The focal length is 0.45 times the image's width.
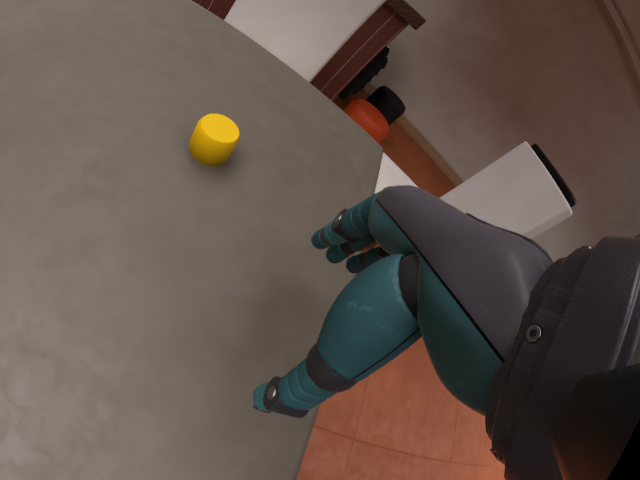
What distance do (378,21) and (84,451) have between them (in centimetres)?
185.9

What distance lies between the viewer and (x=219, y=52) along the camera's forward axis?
1.426 feet

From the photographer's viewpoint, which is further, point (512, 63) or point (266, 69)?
point (512, 63)

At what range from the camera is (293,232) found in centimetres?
35.0

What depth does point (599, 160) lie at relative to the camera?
2.52 m

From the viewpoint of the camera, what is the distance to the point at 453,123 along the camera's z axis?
3069mm

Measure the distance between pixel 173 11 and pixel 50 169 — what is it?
18.65 inches

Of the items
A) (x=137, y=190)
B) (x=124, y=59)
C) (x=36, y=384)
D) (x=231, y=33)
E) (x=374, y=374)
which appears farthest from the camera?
(x=374, y=374)

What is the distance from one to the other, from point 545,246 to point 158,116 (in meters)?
5.27

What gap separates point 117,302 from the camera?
0.19m

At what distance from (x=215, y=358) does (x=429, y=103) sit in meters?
3.56

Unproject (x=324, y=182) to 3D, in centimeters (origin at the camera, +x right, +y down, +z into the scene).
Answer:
(0.7, -8.9, 43.7)

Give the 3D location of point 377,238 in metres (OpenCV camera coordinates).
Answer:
(0.023, -0.001, 0.114)

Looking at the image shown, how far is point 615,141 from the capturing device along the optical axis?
223.4 centimetres

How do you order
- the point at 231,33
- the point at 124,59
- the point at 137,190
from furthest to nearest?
the point at 231,33 > the point at 124,59 > the point at 137,190

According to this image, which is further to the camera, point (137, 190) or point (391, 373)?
point (391, 373)

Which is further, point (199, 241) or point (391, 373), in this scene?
point (391, 373)

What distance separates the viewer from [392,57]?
2.75 m

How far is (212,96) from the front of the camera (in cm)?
37.0

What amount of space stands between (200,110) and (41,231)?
25.8 centimetres

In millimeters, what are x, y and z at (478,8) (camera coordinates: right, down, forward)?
(1691, -2469, 2021)

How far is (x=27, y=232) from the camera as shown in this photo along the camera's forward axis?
0.15 m

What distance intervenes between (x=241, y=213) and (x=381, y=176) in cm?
95.1
